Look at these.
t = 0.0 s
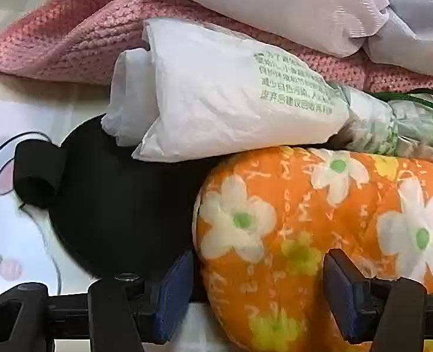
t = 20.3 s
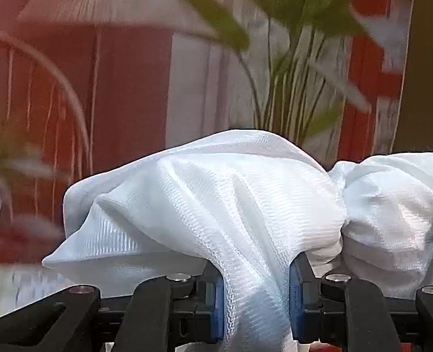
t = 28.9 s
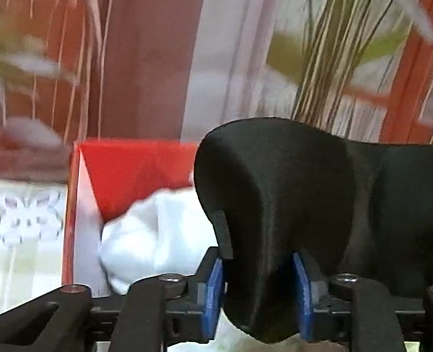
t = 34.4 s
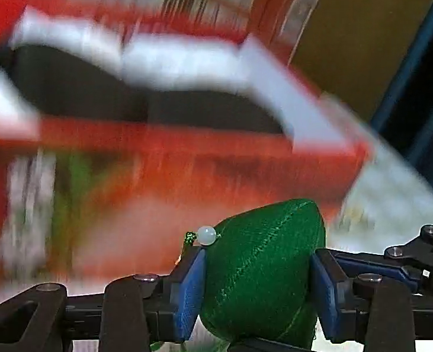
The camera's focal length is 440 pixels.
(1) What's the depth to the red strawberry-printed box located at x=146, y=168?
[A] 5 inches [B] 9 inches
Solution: B
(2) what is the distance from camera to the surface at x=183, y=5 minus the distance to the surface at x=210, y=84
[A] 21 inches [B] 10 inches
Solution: B
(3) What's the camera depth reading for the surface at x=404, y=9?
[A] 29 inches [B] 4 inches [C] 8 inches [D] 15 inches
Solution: A
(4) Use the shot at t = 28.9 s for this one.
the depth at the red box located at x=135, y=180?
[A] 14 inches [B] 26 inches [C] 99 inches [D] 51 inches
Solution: A
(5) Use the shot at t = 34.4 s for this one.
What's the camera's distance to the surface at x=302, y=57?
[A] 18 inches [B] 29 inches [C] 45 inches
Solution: B
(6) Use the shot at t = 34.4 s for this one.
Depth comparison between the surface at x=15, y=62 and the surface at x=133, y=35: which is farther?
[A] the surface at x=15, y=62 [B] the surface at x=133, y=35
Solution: B
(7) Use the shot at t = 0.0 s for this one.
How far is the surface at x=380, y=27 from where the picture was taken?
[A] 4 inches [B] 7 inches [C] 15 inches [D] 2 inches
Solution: B
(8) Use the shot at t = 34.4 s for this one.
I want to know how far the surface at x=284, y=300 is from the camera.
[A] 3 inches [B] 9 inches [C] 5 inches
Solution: C
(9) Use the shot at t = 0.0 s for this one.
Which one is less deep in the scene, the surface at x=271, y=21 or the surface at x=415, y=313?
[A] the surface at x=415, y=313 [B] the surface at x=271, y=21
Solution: A
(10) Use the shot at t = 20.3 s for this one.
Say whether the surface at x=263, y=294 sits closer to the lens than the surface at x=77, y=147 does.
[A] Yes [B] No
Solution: A
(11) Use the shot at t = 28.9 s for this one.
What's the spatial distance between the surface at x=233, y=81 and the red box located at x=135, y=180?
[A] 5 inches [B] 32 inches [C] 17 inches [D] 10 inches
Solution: D
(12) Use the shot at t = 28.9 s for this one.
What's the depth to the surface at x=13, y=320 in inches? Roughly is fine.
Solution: 3 inches
